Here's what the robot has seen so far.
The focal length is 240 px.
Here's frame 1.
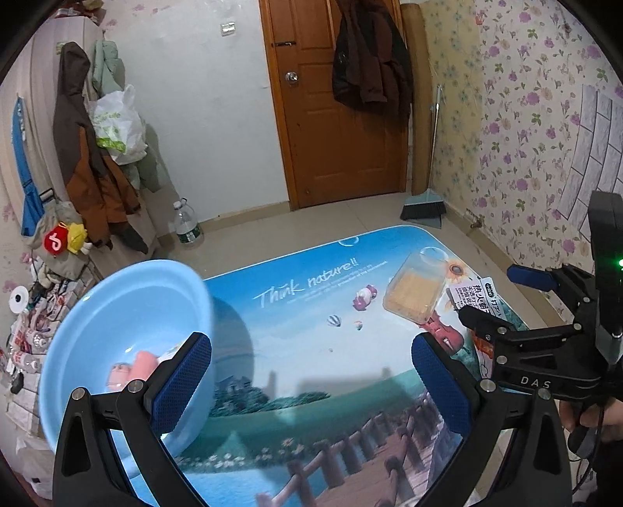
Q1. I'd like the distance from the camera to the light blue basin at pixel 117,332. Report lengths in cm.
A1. 23.5

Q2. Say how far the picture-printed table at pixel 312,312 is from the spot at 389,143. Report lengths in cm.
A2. 158.3

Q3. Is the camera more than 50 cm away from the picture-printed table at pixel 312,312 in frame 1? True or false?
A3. false

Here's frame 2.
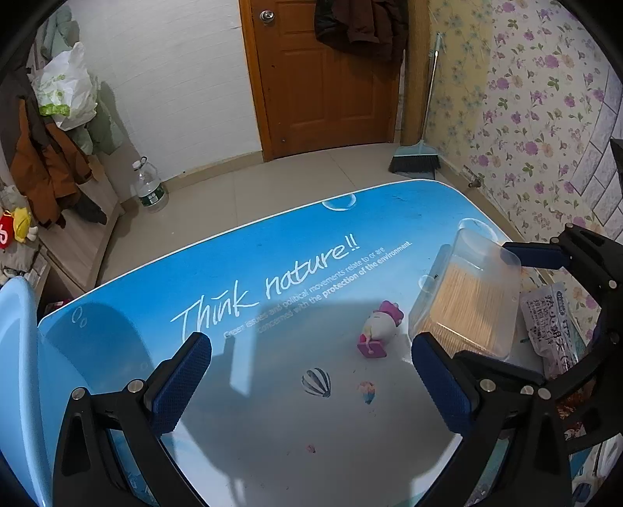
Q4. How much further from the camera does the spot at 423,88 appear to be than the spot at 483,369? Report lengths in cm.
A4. 87.5

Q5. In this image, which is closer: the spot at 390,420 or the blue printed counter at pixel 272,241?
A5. spot at 390,420

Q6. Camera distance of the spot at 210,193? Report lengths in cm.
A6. 121.9

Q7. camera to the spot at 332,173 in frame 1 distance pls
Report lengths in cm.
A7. 153.9

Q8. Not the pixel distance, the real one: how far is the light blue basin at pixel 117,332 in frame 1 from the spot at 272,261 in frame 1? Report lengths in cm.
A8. 26.3

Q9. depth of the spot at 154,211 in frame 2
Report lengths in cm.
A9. 116.6

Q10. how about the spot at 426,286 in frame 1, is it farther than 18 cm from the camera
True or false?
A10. true

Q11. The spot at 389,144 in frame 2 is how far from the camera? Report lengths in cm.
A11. 146.5

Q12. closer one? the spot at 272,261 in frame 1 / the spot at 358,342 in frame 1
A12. spot at 358,342 in frame 1

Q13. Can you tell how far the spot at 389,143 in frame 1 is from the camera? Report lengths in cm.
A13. 146.5

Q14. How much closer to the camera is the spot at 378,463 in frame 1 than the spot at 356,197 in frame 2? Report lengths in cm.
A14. 8.4

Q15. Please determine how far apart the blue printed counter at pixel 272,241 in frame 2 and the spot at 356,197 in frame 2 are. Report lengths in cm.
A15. 9.6

